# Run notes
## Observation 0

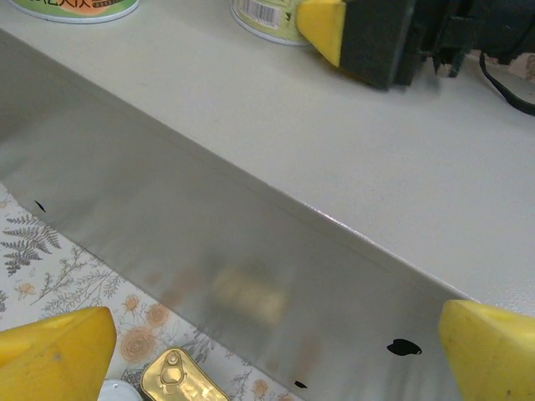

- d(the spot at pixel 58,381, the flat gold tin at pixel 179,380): 0.321 m.
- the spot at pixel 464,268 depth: 0.137 m.
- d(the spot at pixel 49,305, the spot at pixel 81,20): 0.373 m.
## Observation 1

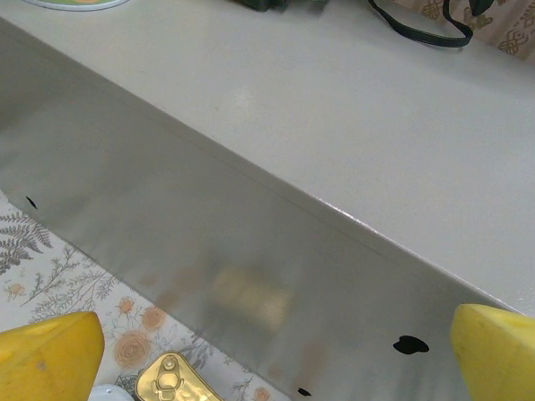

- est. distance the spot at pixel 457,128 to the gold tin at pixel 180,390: 0.346 m.
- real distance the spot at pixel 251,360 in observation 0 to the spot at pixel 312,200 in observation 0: 0.323 m.
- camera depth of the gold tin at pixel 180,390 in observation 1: 0.357 m.
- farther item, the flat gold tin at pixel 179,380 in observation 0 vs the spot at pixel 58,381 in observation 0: The flat gold tin at pixel 179,380 in observation 0.
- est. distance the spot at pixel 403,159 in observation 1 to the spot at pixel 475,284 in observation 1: 0.065 m.
